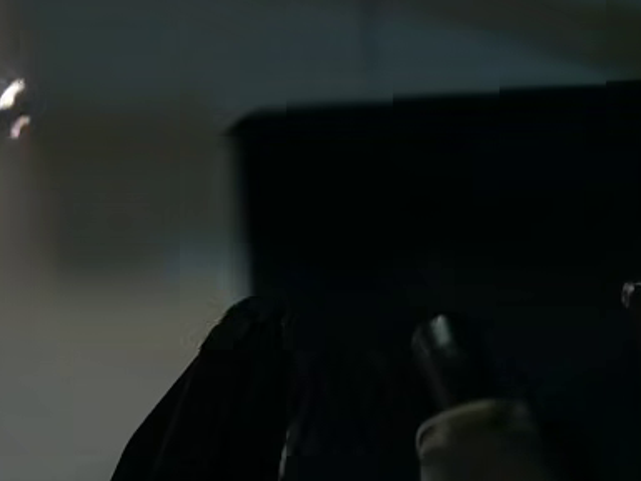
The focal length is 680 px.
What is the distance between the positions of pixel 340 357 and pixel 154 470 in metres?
0.564

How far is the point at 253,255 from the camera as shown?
63.1 cm

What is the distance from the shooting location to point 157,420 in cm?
8.4

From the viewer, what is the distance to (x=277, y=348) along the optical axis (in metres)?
0.102

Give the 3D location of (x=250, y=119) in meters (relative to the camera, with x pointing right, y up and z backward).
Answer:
(-0.063, 0.114, -0.637)

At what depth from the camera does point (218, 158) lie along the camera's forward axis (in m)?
0.638

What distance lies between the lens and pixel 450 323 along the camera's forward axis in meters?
0.612

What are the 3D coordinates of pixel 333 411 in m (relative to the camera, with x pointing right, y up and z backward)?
(0.014, -0.158, -0.634)

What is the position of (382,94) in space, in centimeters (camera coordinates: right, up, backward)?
(5.9, 13.7, -62.4)

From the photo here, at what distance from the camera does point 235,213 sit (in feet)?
2.080

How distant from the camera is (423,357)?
620 millimetres

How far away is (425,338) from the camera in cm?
61.8

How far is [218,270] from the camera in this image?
2.101ft
